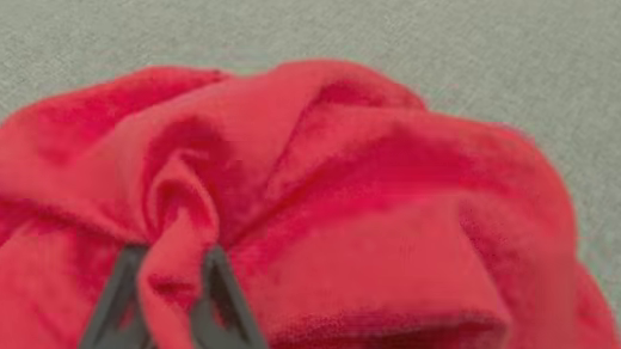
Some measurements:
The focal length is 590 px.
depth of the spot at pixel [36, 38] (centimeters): 26.9
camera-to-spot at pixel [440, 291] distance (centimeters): 10.0
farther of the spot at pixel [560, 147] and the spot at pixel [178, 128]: spot at pixel [560, 147]
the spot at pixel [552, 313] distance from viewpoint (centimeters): 11.1
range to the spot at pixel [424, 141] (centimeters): 11.7
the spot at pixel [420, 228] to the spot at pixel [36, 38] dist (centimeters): 23.5
